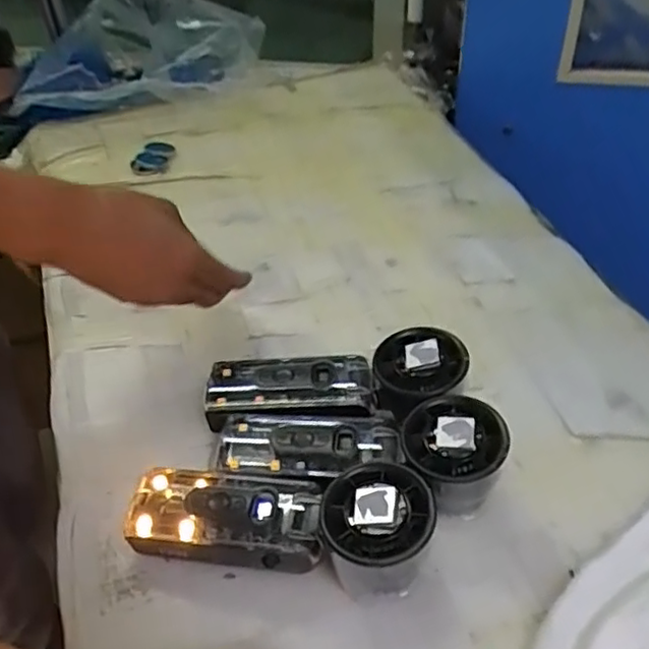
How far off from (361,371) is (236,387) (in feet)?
0.274

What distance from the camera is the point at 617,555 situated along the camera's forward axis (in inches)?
14.34

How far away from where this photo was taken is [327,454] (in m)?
0.386

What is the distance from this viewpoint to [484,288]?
0.547 meters

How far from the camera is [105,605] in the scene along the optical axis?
14.14 inches

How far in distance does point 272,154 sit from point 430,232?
0.683ft

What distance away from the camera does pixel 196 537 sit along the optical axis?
0.360 m

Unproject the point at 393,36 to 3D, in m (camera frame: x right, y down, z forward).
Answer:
(0.095, -0.398, 0.921)

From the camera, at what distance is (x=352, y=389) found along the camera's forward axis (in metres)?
0.430

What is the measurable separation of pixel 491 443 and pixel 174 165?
47.5 centimetres

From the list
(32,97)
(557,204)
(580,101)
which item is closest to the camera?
(32,97)

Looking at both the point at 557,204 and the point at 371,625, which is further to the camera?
the point at 557,204

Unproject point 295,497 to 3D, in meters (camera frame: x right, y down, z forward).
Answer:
(-0.016, 0.095, 0.364)

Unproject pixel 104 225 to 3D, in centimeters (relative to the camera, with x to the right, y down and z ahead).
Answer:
(-13.4, -6.0, 40.7)

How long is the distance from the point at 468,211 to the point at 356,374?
0.859 ft

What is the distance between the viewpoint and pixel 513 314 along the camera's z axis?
0.526 meters

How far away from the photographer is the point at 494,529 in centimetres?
38.7

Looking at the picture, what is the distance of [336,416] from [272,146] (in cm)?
40.8

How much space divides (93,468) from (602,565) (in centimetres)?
30.4

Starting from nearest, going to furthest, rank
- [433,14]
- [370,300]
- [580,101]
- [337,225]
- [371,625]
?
[371,625] < [370,300] < [337,225] < [580,101] < [433,14]

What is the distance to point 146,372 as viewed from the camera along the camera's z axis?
471 millimetres

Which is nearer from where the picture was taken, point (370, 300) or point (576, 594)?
point (576, 594)
